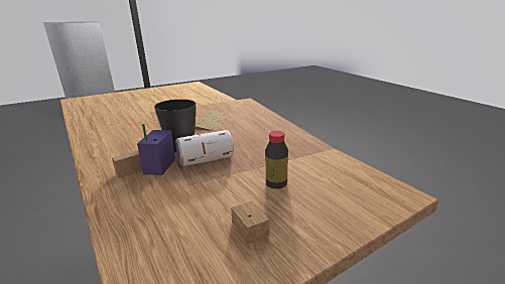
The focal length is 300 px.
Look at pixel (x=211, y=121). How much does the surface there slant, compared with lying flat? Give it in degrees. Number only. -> 11
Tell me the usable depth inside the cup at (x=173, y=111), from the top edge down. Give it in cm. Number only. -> 11
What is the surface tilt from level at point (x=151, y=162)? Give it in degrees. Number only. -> 90
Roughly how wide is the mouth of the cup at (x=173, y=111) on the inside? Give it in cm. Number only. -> 9
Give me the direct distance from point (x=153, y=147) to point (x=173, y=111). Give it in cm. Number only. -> 11
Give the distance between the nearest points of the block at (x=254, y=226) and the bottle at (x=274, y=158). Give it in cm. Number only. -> 9
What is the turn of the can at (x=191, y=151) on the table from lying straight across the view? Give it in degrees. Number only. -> 22
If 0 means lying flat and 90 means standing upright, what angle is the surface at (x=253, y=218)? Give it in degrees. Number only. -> 0
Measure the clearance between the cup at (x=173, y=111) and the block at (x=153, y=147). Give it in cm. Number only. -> 2
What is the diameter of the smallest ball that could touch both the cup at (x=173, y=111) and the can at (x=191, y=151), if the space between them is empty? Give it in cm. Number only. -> 3
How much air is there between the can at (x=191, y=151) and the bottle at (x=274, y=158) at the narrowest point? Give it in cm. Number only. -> 12
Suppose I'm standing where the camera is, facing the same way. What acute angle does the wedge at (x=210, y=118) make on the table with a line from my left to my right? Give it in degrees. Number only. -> 80
